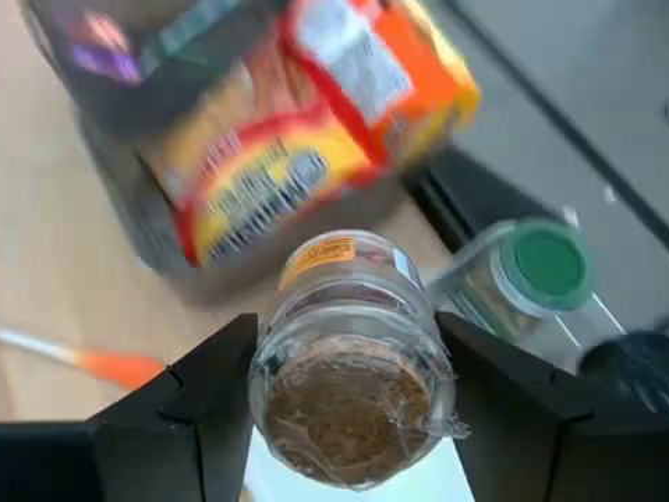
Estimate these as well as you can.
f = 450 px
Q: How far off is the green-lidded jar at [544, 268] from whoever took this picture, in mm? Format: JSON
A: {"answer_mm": 210}
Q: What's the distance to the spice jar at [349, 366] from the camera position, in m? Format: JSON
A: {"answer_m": 0.080}
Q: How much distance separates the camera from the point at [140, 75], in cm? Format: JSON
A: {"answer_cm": 28.9}
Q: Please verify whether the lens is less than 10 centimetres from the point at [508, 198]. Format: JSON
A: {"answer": false}
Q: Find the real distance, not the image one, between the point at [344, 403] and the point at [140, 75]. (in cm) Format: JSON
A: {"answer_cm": 28.5}
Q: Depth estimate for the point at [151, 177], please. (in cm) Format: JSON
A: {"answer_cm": 31.6}
